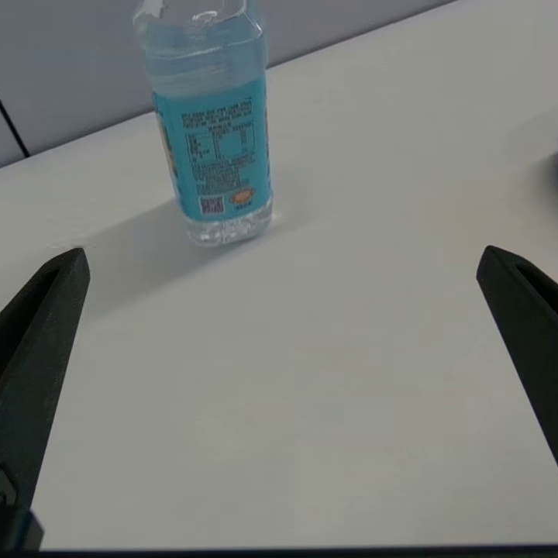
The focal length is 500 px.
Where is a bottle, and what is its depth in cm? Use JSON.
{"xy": [198, 36], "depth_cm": 21.4}
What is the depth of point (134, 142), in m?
0.38
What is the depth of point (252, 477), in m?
0.23
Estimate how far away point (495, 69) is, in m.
0.40
